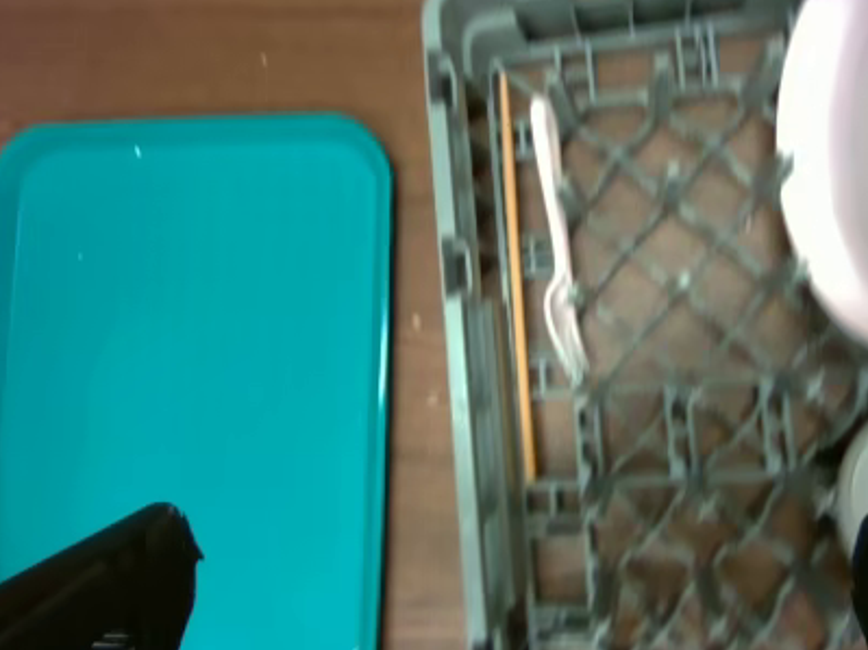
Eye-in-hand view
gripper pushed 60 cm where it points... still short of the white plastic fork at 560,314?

no

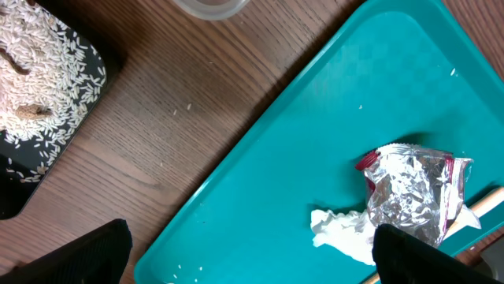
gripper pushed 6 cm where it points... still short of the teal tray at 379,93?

yes

